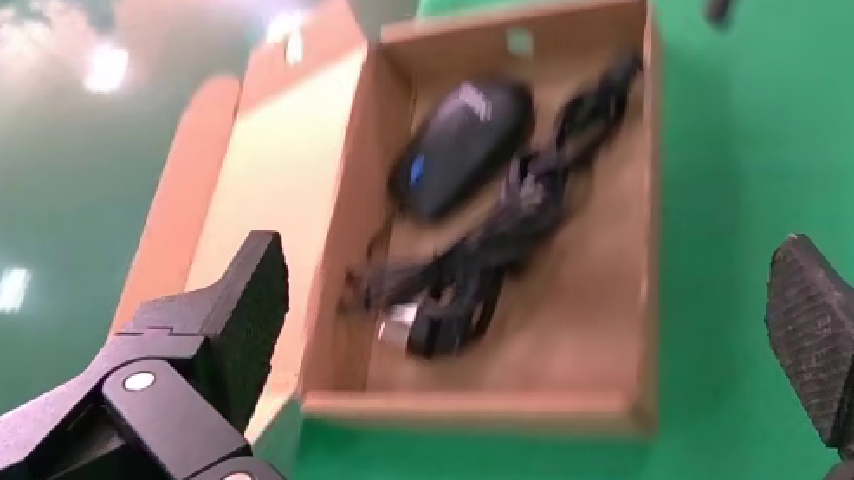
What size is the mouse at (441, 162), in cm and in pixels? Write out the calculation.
Actual size: about 10.5 cm
Edge pixels: (398, 206), (520, 83)
Size in pixels = sqrt((520 - 398)^2 + (206 - 83)^2) = 173 px
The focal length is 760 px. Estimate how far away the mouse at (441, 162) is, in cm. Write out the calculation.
Distance from the camera = focal length * actual size / size in pixels = 760 * 10.5 / 173 = 46.1 cm
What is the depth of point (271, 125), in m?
0.55
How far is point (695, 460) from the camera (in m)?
0.35
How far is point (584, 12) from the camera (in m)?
0.44
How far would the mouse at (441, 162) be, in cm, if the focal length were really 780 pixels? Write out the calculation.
Distance from the camera = focal length * actual size / size in pixels = 780 * 10.5 / 173 = 47.3 cm
